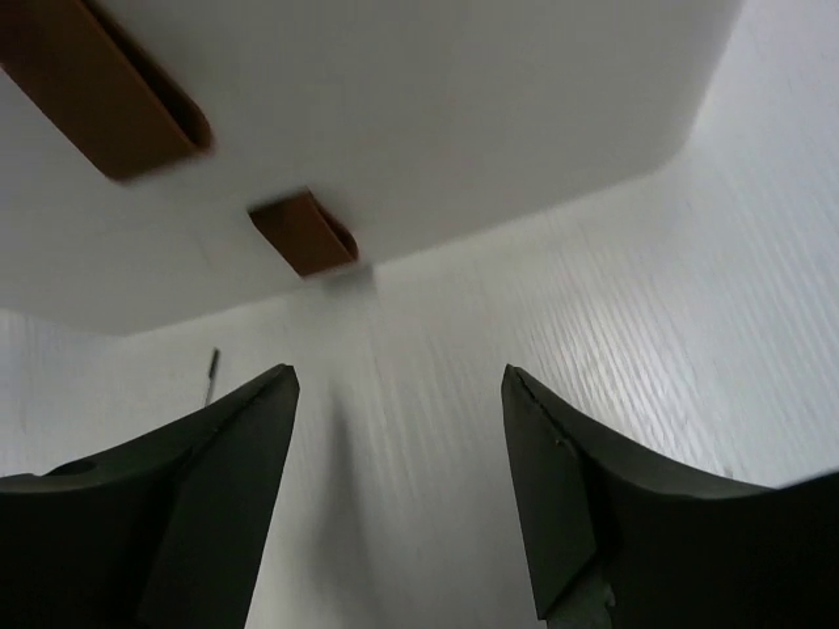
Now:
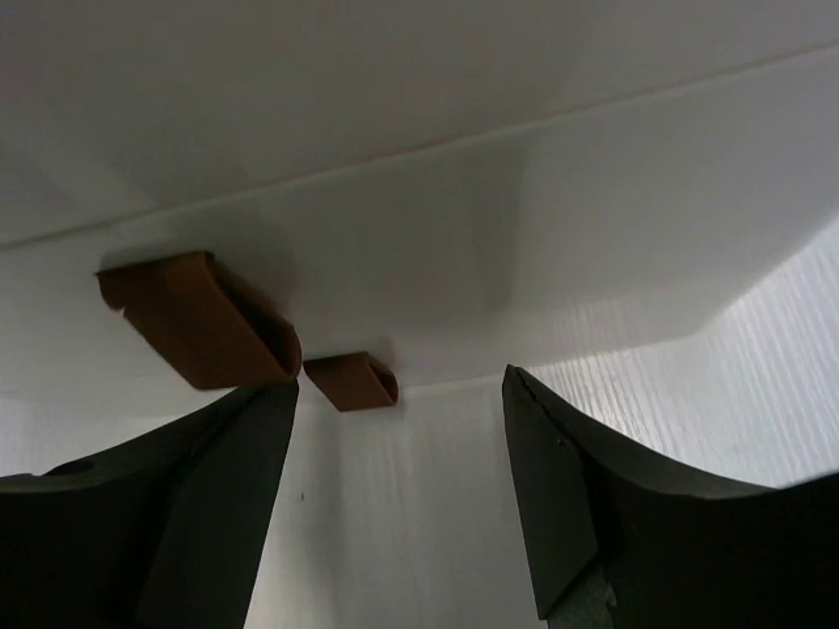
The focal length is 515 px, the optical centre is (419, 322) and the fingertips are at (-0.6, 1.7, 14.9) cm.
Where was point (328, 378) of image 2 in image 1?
[280, 234]
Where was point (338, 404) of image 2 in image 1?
[296, 265]
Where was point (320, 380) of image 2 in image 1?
[272, 237]
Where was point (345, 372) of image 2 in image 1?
[297, 224]
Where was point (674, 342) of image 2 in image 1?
[647, 177]
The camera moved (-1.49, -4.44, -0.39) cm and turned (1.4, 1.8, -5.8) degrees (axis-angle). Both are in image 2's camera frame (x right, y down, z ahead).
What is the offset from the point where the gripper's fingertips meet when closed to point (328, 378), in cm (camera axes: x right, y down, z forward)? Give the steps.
In image 1: (280, 234)
Lens distortion: small
Corrected for the turn = (280, 234) rotated by (-1.4, -1.8, 5.8) degrees = (272, 232)
Shift in y = 232 − 378 = -146 px
Pixels from centre = 232 − 322 = -90 px
Depth = (focal length × move down − pixels from centre × move ahead) ÷ shift = (515 × (-4.44) − (-90) × (-0.39)) ÷ (-146) = (-2286.6 − 35.1) ÷ (-146) = -2321.7 ÷ (-146) = 15.9 cm
Right of the camera = (x − centre x) × depth ÷ focal length = (328 − 419) × 15.9 ÷ 515 = -2.8 cm
Down from the camera = (y − centre y) × depth ÷ focal length = (378 − 322) × 15.9 ÷ 515 = 1.7 cm
Offset = (right, down, depth) − fingertips = (-2.8, 1.7, 15.9) − (-0.6, 1.7, 14.9) = (-2.2, 0.0, 1.0) cm
Is that point where the fingertips would close? maybe
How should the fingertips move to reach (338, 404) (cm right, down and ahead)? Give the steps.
In image 1: (296, 265)
Lens distortion: small
Corrected for the turn = (296, 265) rotated by (-1.4, -1.8, 5.8) degrees = (285, 264)
Shift in y = 264 − 404 = -140 px
Pixels from centre = 264 − 322 = -58 px
Depth = (focal length × move down − pixels from centre × move ahead) ÷ shift = (515 × (-4.44) − (-58) × (-0.39)) ÷ (-140) = (-2286.6 − 22.62) ÷ (-140) = -2309.22 ÷ (-140) = 16.5 cm
Right of the camera = (x − centre x) × depth ÷ focal length = (338 − 419) × 16.5 ÷ 515 = -2.6 cm
Down from the camera = (y − centre y) × depth ÷ focal length = (404 − 322) × 16.5 ÷ 515 = 2.6 cm
Offset = (right, down, depth) − fingertips = (-2.6, 2.6, 16.5) − (-0.6, 1.7, 14.9) = (-2.0, 0.9, 1.6) cm
Is that point where the fingertips would close? no
